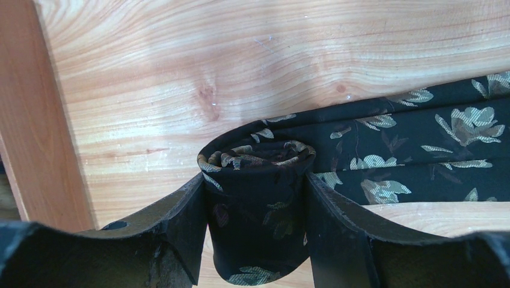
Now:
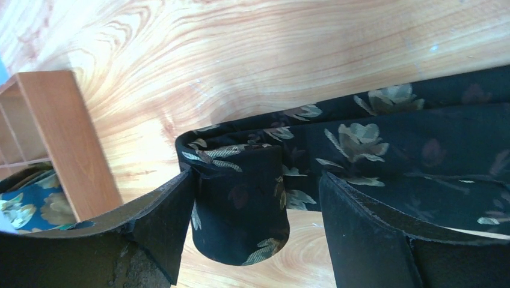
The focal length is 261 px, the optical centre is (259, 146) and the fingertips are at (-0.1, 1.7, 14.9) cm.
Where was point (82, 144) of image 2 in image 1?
[40, 107]
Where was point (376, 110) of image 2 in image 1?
[493, 93]
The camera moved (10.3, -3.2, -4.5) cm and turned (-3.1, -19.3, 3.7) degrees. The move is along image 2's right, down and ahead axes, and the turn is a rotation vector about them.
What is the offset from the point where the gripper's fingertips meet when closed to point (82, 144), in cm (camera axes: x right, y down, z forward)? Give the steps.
Match in image 1: (40, 107)
Lens distortion: small
With the camera's turn undone = (40, 107) rotated by (3.1, 19.3, -3.7) degrees = (157, 110)
Parallax in x = 157 - 82 = 75 px
Pixels from centre = 157 - 259 = -102 px
Depth = (focal length * move right - pixels from centre * move ahead) / parallax = (261 * 10.3 - (-102) * (-4.5)) / 75 = (2688.3 - 459) / 75 = 2229.3 / 75 = 29.7 cm
Right of the camera ≈ -20.5 cm
Down from the camera ≈ -0.2 cm
From the fingertips = (right, down, depth) - fingertips = (-20.5, -0.2, 29.7) - (-0.1, 1.7, 14.9) = (-20.4, -1.9, 14.8) cm
If I closed now, would that point be between the fingertips? no
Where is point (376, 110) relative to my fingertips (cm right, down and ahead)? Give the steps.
Match in image 1: (493, 93)
Lens distortion: small
With the camera's turn undone = (493, 93) rotated by (3.1, 19.3, -3.7) degrees = (734, 17)
Parallax in x = 734 - 376 = 358 px
Pixels from centre = 734 - 259 = 475 px
Depth = (focal length * move right - pixels from centre * move ahead) / parallax = (261 * 10.3 - 475 * (-4.5)) / 358 = (2688.3 - (-2137.5)) / 358 = 4825.8 / 358 = 13.5 cm
Right of the camera = (x - centre x) * depth / focal length = (376 - 259) * 13.5 / 261 = 6.1 cm
Down from the camera = (y - centre y) * depth / focal length = (110 - 146) * 13.5 / 261 = -1.9 cm
From the fingertips = (right, down, depth) - fingertips = (6.1, -1.9, 13.5) - (-0.1, 1.7, 14.9) = (6.2, -3.6, -1.4) cm
If I closed now, would that point be between the fingertips? no
